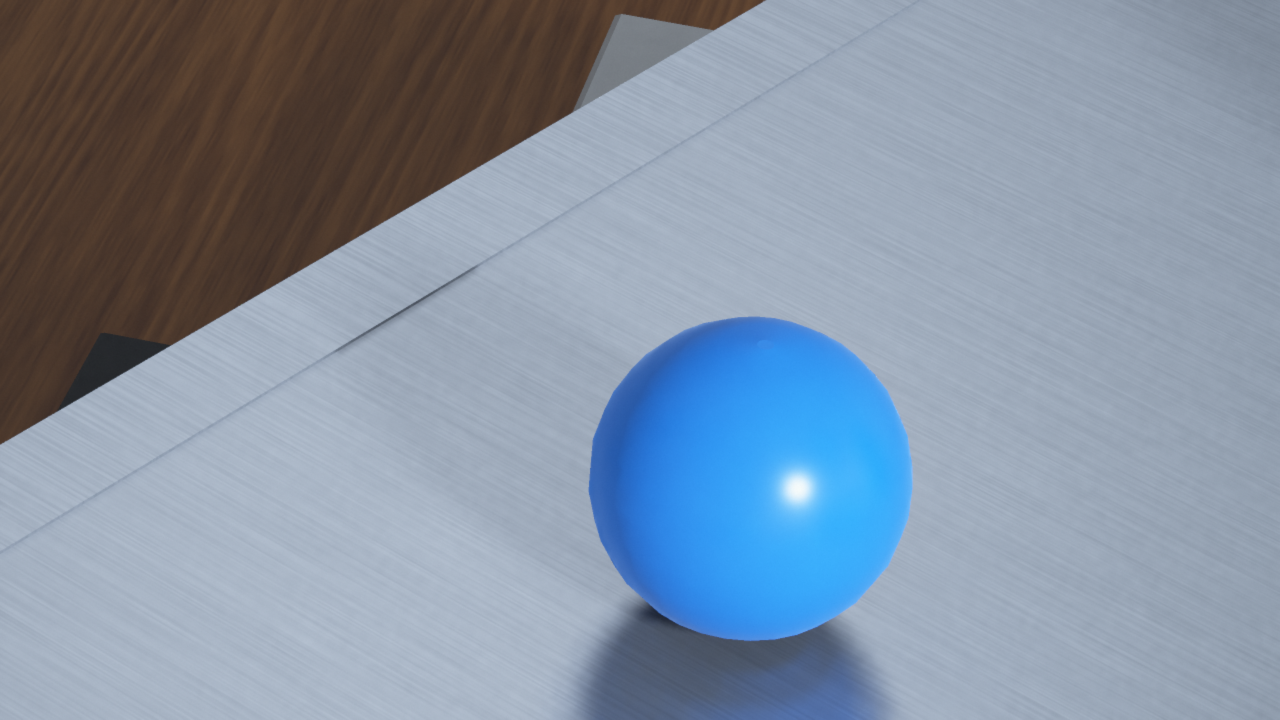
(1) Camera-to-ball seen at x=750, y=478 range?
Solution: 63.3 centimetres
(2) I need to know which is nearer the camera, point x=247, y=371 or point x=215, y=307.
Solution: Point x=247, y=371
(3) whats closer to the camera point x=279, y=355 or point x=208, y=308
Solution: Point x=279, y=355
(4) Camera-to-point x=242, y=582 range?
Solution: 66.2 centimetres
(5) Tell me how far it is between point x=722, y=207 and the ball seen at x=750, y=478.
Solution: 12.2 centimetres
